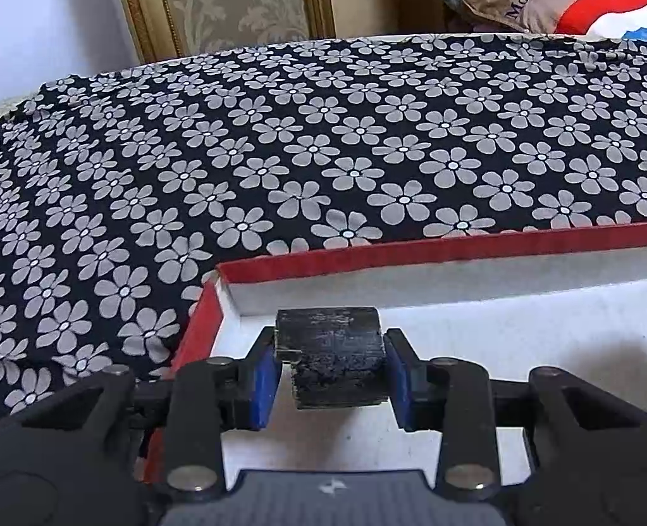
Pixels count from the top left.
Of the point at 2,404 and the point at 243,148, the camera is farther from the point at 243,148.
The depth of the point at 114,26 is 74 centimetres.
In camera coordinates, the point at 112,124 has a depth of 40 centimetres.
The point at 193,46 sits 78 centimetres from the camera.
